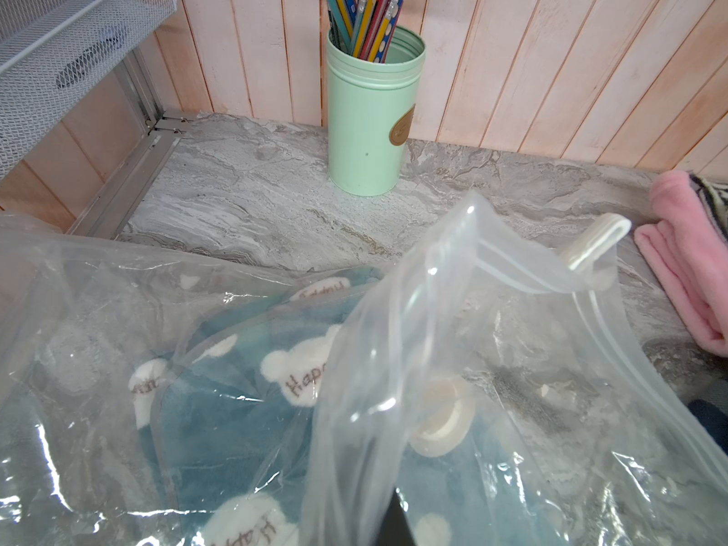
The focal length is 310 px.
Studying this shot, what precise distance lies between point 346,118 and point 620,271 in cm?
37.4

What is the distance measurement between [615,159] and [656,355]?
34.3 cm

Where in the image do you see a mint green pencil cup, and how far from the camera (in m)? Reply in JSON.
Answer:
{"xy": [371, 118], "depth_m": 0.331}

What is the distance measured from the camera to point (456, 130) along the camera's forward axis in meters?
0.502

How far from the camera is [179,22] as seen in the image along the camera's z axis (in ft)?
1.363

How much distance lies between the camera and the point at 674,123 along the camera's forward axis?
47.6 cm

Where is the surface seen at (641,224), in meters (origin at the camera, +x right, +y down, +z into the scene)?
(0.384, -0.062, 0.430)

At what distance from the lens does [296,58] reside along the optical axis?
0.436 m

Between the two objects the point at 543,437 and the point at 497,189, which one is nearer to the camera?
the point at 543,437

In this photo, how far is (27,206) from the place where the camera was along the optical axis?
31.6 cm

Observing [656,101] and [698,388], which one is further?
[656,101]

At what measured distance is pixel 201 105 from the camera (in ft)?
1.631

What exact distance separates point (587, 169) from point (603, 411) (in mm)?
354

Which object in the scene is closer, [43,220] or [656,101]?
[43,220]

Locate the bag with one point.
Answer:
(450, 308)

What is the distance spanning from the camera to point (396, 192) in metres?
0.420

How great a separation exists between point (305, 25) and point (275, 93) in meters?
0.101

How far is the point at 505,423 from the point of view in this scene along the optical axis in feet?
0.881

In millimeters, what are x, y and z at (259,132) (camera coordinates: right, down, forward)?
(-160, -199, 468)
